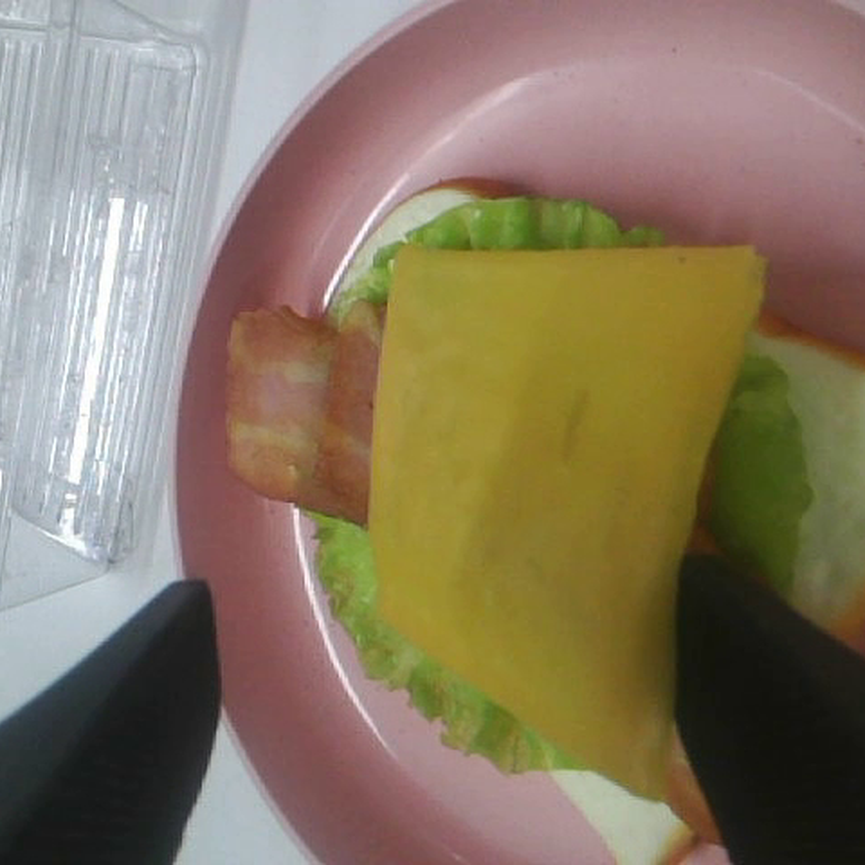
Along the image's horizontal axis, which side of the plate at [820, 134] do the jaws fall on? left
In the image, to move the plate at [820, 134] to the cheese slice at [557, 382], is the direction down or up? down
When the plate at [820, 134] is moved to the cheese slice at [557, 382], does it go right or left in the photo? left
